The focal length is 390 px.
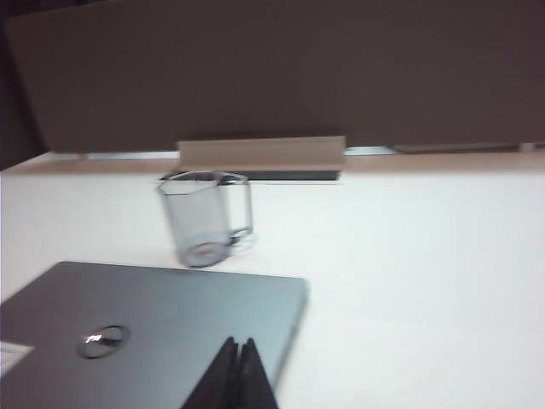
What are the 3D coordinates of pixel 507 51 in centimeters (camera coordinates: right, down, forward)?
(36.9, -24.3, 62.2)

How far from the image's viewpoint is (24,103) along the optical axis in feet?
3.494

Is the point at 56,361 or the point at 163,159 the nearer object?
the point at 56,361

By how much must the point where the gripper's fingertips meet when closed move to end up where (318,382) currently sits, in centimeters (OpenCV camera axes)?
(4.1, 10.4, 21.1)

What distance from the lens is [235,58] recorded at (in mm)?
759

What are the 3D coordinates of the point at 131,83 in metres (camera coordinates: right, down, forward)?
(-0.320, -0.264, 0.854)

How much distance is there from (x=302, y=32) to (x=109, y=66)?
1.445ft

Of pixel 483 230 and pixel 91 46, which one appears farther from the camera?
pixel 91 46

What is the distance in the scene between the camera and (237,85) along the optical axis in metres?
0.783

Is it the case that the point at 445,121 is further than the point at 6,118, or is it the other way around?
the point at 6,118

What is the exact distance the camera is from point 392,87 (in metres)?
0.698

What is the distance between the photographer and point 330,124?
764mm

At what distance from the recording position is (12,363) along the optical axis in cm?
33.7

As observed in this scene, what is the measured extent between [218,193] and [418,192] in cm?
32.1

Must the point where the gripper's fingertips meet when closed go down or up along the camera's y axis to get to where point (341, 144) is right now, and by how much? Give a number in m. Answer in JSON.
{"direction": "up", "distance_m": 0.151}

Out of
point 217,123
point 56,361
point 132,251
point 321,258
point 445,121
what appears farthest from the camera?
point 217,123

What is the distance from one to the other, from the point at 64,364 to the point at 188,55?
629mm

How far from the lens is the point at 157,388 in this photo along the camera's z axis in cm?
29.6

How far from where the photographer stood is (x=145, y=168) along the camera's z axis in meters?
0.891

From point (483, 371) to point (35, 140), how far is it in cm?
122.4

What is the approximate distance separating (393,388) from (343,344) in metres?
0.057

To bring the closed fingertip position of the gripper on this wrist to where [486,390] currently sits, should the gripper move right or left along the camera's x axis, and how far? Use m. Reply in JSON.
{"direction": "right", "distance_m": 0.161}

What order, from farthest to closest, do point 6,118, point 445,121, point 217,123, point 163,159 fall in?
point 6,118 > point 163,159 > point 217,123 > point 445,121

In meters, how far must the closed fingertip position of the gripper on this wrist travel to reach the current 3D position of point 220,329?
0.266

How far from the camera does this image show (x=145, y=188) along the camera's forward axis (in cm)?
76.4

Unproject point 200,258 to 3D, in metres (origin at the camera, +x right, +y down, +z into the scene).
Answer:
(-0.094, 0.068, 0.474)

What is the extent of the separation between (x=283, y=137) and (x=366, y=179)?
0.704ft
